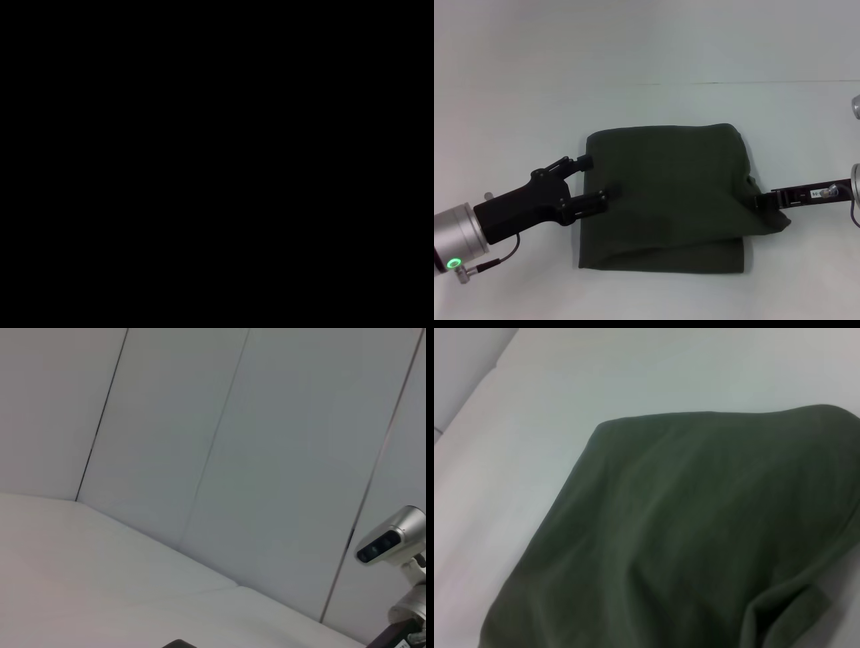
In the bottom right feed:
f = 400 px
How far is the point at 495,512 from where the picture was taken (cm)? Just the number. 47.9
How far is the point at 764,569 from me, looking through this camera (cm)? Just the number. 22.9
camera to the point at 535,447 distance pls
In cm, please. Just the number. 51.2
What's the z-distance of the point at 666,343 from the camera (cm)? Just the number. 45.7
